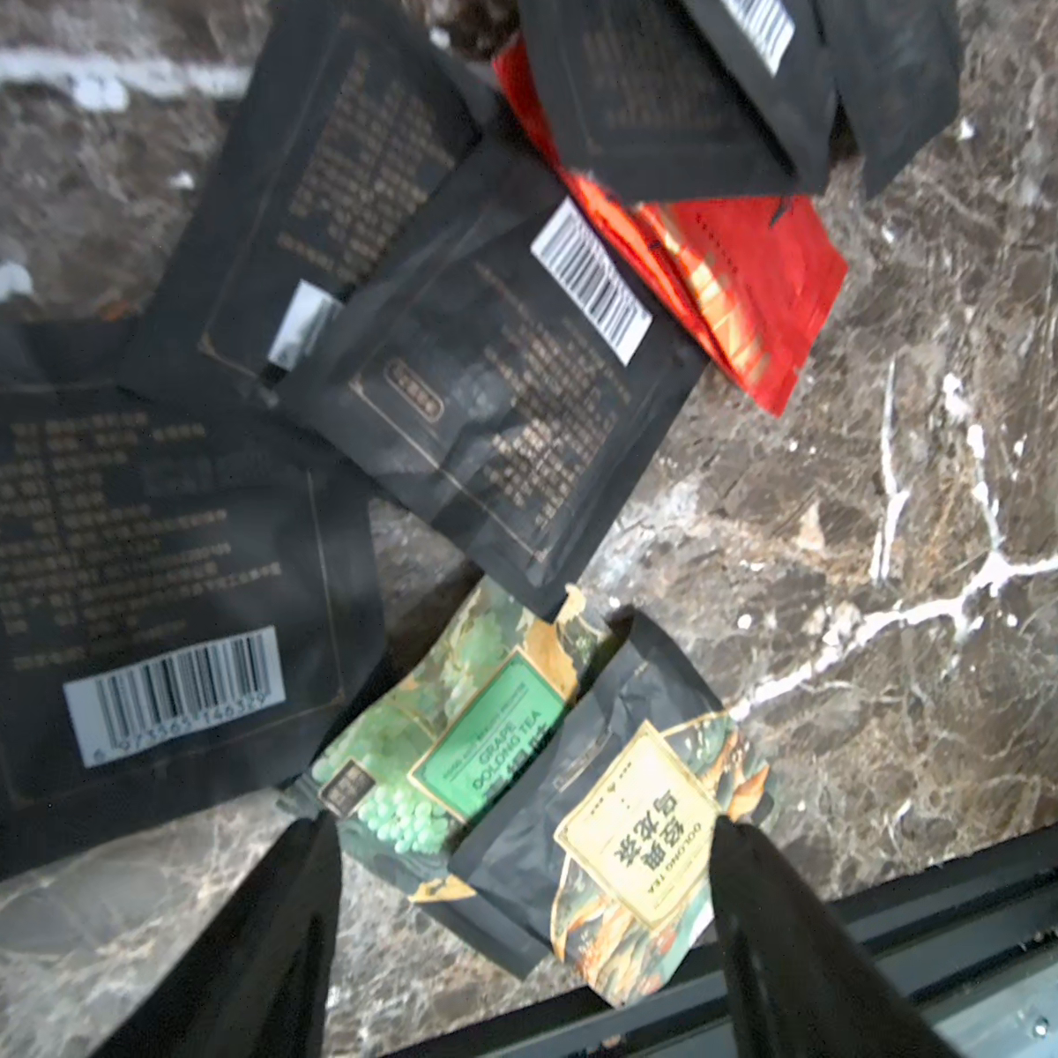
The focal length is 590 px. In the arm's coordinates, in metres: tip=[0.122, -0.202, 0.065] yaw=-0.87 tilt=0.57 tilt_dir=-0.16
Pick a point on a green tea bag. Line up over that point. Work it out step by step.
Green tea bag: at (440, 760)
Where the gripper would land: (448, 722)
Gap right in the picture: about -0.003 m
Gap up in the picture: about -0.008 m
Picture right, in the arm's axes = (cos(yaw), sin(yaw)) = (cos(-0.87), sin(-0.87)) = (0.645, -0.764)
Picture up, in the arm's axes = (-sin(yaw), cos(yaw)) = (0.764, 0.645)
Move = gap right * picture right + gap up * picture up = -0.003 * (0.645, -0.764) + (-0.008) * (0.764, 0.645) = (-0.008, -0.003) m
Target = tip + move = (0.122, -0.202) + (-0.008, -0.003) = (0.114, -0.205) m
Distance to move = sqrt((-0.008)^2 + (-0.003)^2) = 0.009 m
Already lined up (within 0.02 m)? 0.009 < 0.02, so yes
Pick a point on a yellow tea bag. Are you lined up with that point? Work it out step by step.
Yellow tea bag: at (633, 844)
Where the gripper would land: (448, 722)
Gap right in the picture: about 0.050 m
Gap up in the picture: about -0.041 m
Picture right, in the arm's axes = (cos(yaw), sin(yaw)) = (cos(-0.87), sin(-0.87)) = (0.645, -0.764)
Picture up, in the arm's axes = (-sin(yaw), cos(yaw)) = (0.764, 0.645)
Move = gap right * picture right + gap up * picture up = 0.050 * (0.645, -0.764) + (-0.041) * (0.764, 0.645) = (0.001, -0.065) m
Target = tip + move = (0.122, -0.202) + (0.001, -0.065) = (0.123, -0.267) m
Distance to move = sqrt(0.001^2 + (-0.065)^2) = 0.065 m
Lined up (within 0.02 m)? 0.065 >= 0.02, so no
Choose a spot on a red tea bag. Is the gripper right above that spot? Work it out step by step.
Red tea bag: at (725, 283)
Where the gripper would land: (448, 722)
Gap right in the picture: about 0.068 m
Gap up in the picture: about 0.098 m
Picture right, in the arm's axes = (cos(yaw), sin(yaw)) = (cos(-0.87), sin(-0.87)) = (0.645, -0.764)
Picture up, in the arm's axes = (-sin(yaw), cos(yaw)) = (0.764, 0.645)
Move = gap right * picture right + gap up * picture up = 0.068 * (0.645, -0.764) + 0.098 * (0.764, 0.645) = (0.119, 0.011) m
Target = tip + move = (0.122, -0.202) + (0.119, 0.011) = (0.241, -0.191) m
Distance to move = sqrt(0.119^2 + 0.011^2) = 0.120 m
Lined up (within 0.02 m)? 0.120 >= 0.02, so no
